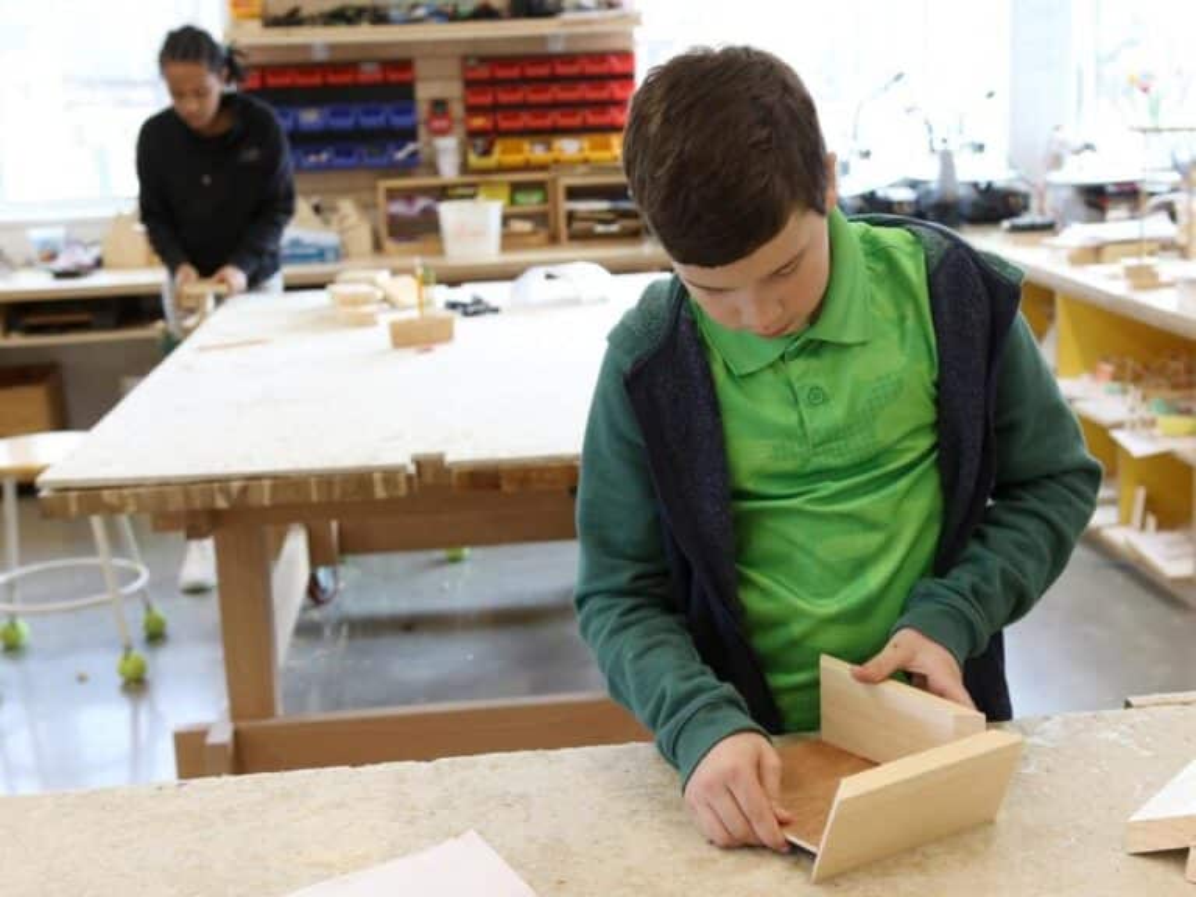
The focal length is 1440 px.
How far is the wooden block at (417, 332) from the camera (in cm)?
291.0
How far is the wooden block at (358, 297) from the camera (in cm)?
332.2
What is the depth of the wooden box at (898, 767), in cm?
97.6
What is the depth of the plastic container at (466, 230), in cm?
473.0
